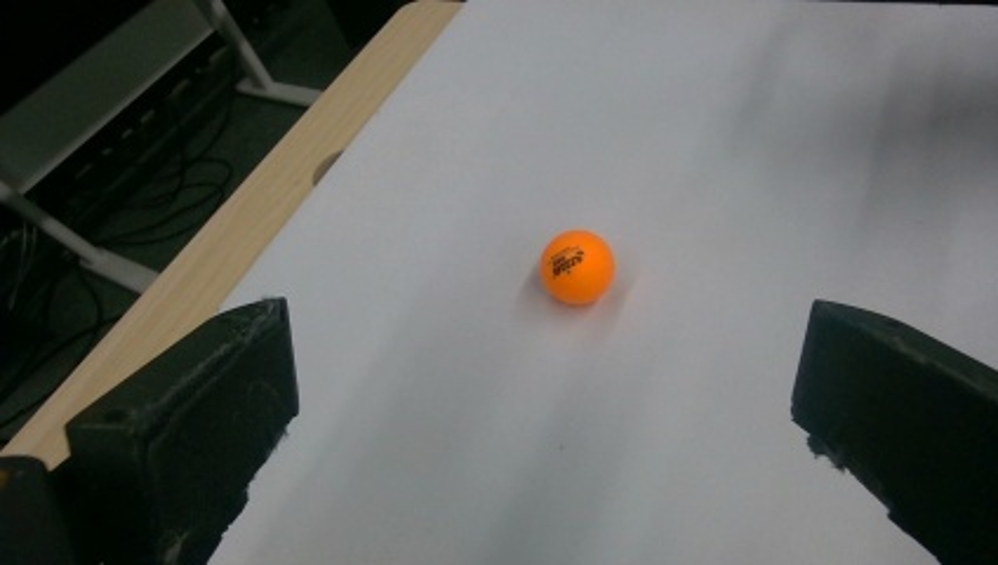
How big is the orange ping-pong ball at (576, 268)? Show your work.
Real span ≈ 3.9 cm
Edge pixels: (576, 231), (576, 304)
Span in the image = 304 − 231 = 73 px
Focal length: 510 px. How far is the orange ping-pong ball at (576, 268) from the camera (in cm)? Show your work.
Depth = focal length × real span / span in the image = 510 × 3.9 / 73 = 27.2 cm
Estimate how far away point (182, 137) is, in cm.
169.2
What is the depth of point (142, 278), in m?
1.33
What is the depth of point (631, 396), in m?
0.26
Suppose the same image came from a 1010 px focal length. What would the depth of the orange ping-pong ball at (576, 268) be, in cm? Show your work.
Depth = focal length × real span / span in the image = 1010 × 3.9 / 73 = 54.0 cm
